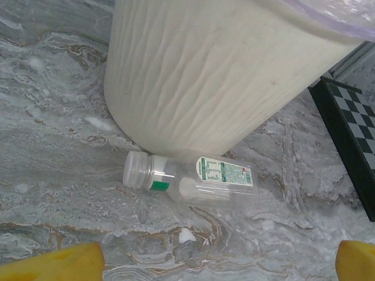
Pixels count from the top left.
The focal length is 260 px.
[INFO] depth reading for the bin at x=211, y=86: 9.0 inches
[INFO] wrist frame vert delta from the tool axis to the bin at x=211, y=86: up: 1.2 inches
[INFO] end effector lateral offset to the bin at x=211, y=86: left: 0.2 inches
